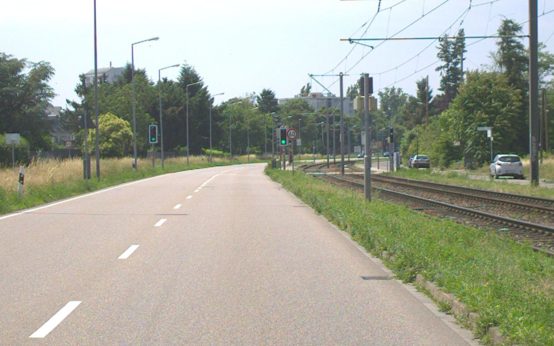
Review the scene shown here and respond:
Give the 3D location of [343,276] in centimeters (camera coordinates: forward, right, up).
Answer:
(1795, 75, -117)

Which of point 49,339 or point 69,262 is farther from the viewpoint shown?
point 69,262

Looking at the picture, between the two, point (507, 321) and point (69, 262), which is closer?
point (507, 321)

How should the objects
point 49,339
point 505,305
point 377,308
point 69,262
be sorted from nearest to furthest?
1. point 49,339
2. point 505,305
3. point 377,308
4. point 69,262

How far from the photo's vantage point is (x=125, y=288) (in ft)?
53.4

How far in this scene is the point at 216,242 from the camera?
79.0 ft

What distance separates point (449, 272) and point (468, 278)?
1.11 meters

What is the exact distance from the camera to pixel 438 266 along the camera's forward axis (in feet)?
56.3

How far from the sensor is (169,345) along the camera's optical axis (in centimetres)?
1183

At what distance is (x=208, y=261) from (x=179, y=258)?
0.73 metres

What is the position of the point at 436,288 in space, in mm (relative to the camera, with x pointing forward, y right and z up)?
(16229, 1640, -1176)

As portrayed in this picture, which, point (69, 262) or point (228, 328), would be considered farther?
point (69, 262)

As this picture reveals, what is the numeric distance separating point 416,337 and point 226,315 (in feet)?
7.10

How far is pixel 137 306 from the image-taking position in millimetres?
14669

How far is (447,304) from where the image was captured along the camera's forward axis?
14.8 m

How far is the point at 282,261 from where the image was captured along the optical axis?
65.8 ft

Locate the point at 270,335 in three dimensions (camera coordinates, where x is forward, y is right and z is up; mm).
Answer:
(12376, -48, -1264)

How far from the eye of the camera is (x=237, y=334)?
1235cm

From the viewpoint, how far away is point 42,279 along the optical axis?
17492 millimetres

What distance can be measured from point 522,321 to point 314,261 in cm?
863

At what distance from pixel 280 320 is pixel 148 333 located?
4.80 ft

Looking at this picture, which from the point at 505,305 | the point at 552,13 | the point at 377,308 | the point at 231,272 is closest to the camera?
the point at 505,305

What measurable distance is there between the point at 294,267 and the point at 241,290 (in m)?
3.05
